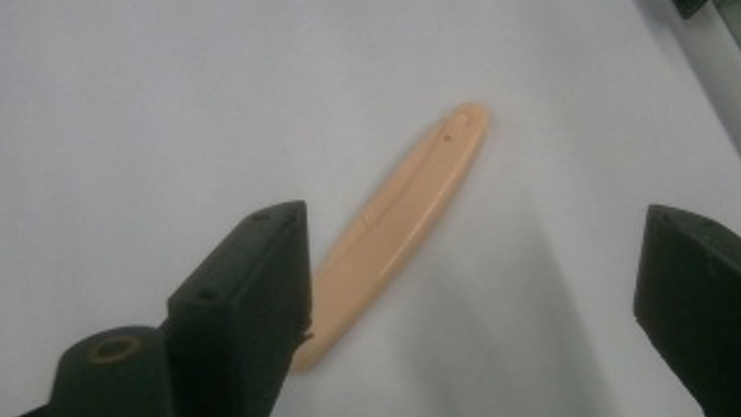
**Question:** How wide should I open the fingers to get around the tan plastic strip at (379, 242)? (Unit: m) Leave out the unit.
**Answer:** 0.016

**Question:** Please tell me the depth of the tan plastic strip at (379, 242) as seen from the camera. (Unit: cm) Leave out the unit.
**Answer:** 13.0

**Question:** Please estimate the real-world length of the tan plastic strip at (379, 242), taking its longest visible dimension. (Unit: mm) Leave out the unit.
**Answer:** 69

